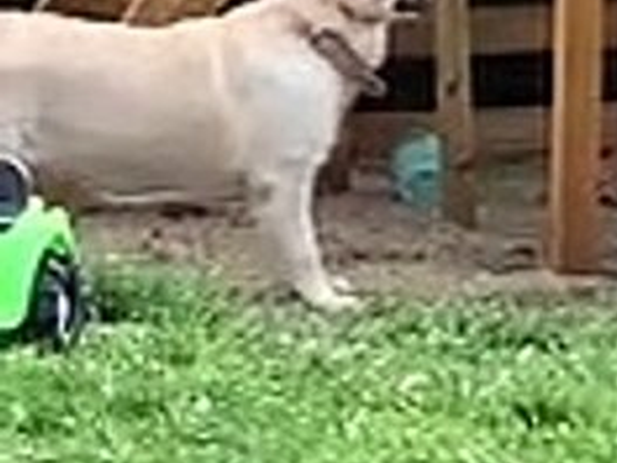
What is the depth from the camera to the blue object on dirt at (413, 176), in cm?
1213.3
